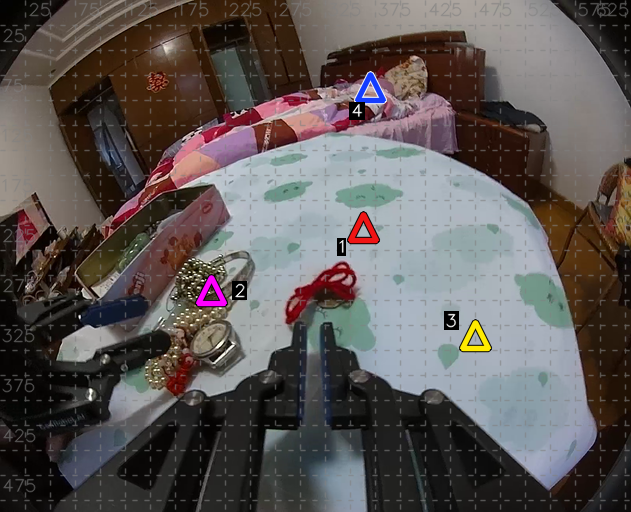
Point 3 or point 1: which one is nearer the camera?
point 3
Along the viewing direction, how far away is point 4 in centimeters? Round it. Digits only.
115
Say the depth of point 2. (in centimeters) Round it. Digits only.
19
